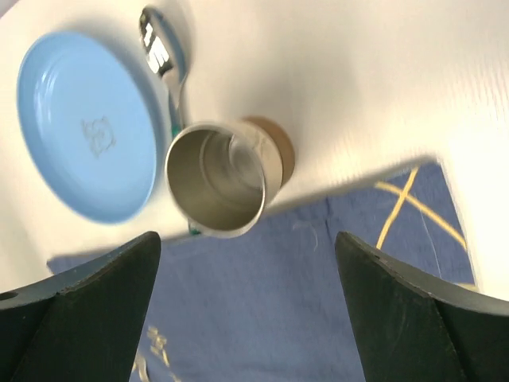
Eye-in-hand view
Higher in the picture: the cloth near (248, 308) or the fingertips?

The fingertips

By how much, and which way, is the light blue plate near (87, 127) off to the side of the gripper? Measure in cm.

17.9 centimetres to the left

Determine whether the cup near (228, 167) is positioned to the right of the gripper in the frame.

No

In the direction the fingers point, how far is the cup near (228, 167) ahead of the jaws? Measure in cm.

10.2 centimetres

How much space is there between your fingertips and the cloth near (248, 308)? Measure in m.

0.213 metres

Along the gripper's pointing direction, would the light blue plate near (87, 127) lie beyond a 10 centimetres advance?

Yes

